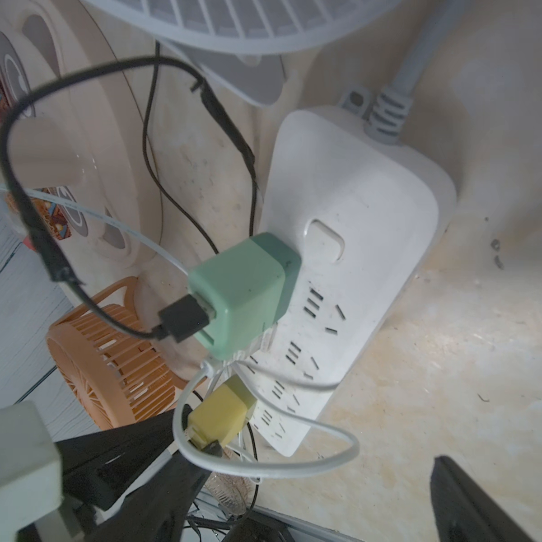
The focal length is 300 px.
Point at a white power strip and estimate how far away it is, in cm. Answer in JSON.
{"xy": [360, 200], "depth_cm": 10.9}
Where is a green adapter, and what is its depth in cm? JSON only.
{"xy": [242, 283], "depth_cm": 12.1}
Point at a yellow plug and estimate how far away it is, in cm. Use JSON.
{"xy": [218, 418], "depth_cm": 19.5}
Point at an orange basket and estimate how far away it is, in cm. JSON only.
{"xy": [119, 377], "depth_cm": 27.6}
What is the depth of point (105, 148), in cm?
21.4
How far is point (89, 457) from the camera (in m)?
0.165
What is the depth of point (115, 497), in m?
0.177
